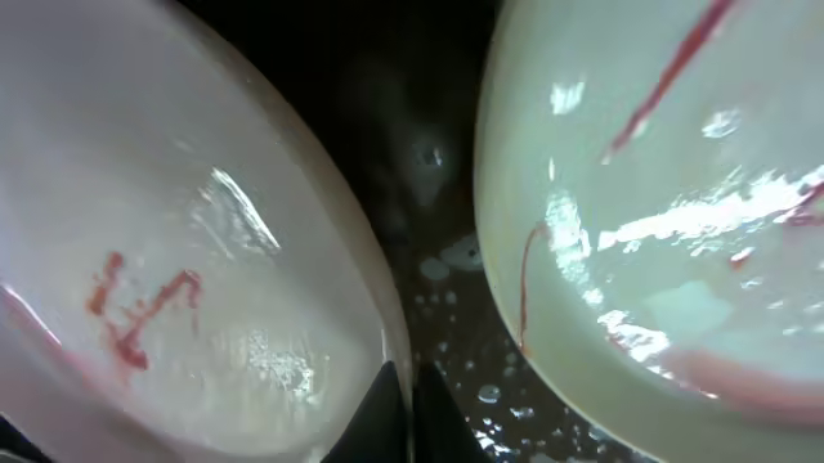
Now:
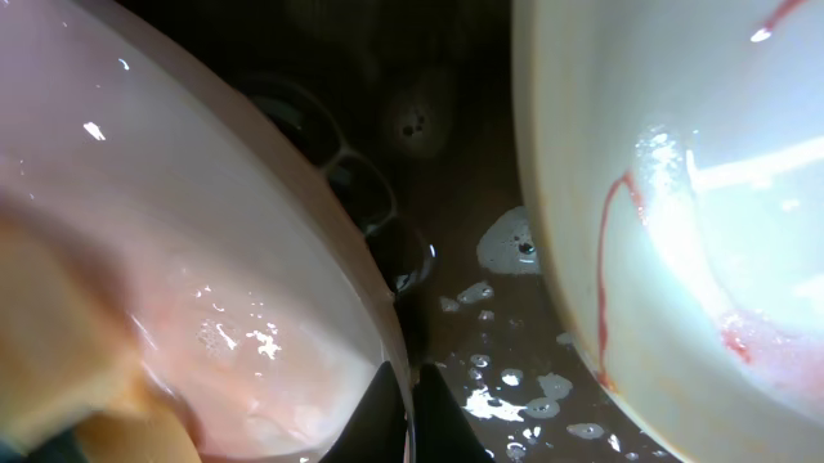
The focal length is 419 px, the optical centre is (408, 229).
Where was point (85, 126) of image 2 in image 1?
[202, 193]
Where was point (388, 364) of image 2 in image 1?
on the gripper
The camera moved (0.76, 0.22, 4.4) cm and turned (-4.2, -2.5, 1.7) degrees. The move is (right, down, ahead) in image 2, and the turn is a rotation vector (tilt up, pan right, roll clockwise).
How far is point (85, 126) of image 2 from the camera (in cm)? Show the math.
Same point in image 1: (202, 193)
Lens distortion: small
With the camera's turn undone = (202, 193) rotated by (4.2, 2.5, -1.7) degrees = (221, 169)
Shift in x = 221 - 85 = 136 px
Pixels from centre = 221 - 408 = -187 px
Depth = (focal length * move right - pixels from centre * move ahead) / shift = (419 * 0.76 - (-187) * 4.4) / 136 = (318.44 - (-822.8)) / 136 = 1141.24 / 136 = 8.4 cm
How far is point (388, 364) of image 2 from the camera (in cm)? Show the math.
Same point in image 1: it moves with the camera, so can't triangulate
Estimated depth: about 9.0 cm
